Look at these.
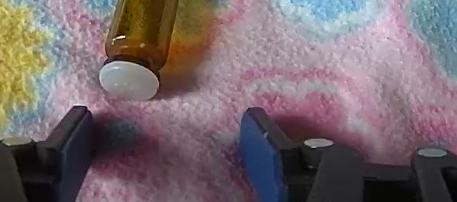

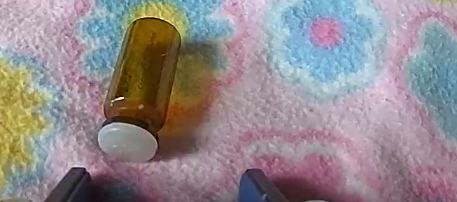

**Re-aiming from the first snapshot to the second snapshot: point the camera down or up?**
up

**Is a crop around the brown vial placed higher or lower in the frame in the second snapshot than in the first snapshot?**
lower

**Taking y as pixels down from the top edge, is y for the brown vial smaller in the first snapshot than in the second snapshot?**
yes

